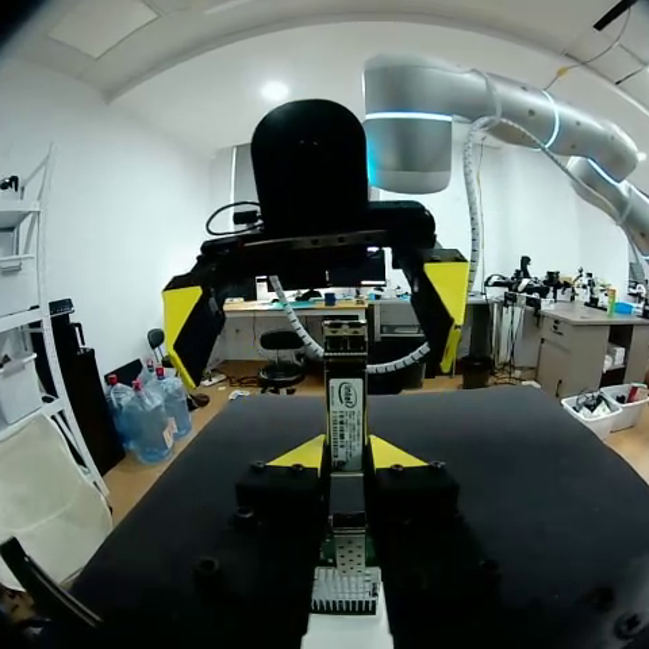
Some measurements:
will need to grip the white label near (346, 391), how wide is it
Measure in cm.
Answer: 1.5 centimeters
